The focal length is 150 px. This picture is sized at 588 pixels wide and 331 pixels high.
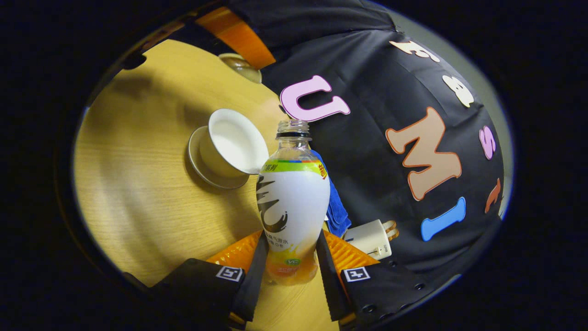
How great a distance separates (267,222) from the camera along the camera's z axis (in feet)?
0.346

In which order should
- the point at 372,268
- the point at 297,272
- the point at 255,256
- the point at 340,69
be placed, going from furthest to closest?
the point at 340,69, the point at 297,272, the point at 255,256, the point at 372,268

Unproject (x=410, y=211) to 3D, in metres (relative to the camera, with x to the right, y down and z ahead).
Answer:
(0.526, 0.215, 0.488)

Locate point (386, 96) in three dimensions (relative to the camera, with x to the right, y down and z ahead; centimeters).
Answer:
(44.3, -40.0, 52.2)

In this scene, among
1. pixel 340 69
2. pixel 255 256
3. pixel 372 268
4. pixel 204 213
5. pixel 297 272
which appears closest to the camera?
pixel 372 268

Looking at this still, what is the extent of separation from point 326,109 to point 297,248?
694 millimetres

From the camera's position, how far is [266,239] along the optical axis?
119 millimetres

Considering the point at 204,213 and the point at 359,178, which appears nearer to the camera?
the point at 204,213

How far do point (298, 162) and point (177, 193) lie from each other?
14.0 centimetres

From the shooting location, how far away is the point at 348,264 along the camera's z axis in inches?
3.10

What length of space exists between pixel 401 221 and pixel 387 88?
0.729 meters

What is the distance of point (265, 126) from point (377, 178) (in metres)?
0.518

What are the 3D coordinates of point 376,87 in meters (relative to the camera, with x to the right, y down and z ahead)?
(0.406, -0.461, 0.532)

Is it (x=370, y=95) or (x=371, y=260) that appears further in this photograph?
(x=370, y=95)

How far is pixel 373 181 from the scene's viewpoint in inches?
23.14

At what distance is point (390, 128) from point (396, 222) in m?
0.495

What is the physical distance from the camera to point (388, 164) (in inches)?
21.67

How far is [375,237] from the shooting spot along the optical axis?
36.9 cm

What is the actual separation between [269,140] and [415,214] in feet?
2.321

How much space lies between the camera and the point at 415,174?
0.481 metres

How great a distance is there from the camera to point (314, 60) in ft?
1.777

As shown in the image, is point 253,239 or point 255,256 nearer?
point 255,256

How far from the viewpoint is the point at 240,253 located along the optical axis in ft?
0.303
